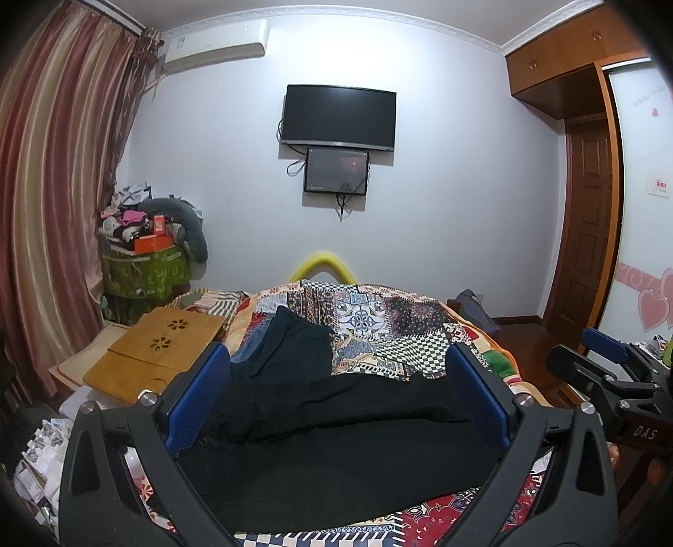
Input: Does the surface at (503, 209) sit beyond the 300 cm mark from the camera? Format: JSON
Output: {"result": false}
Input: depth from camera for the surface at (221, 163)
Give it in centimetres. Format: JSON
Output: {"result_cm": 154}
Input: How far off is the surface at (522, 219) from whoever took this picture? Give it in centimetres. Format: JSON
Output: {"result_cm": 173}
Input: Estimate how far from the lens the surface at (460, 145) is. Give it in centimetres. Format: JSON
Output: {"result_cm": 157}
Input: how far away is the surface at (394, 194) from the camera in this shot
Give it in centimetres. Format: JSON
Output: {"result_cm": 166}
Input: Checking: how far is the surface at (503, 209) from the surface at (394, 194)? Give it in centimetres. Format: JSON
Output: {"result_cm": 93}
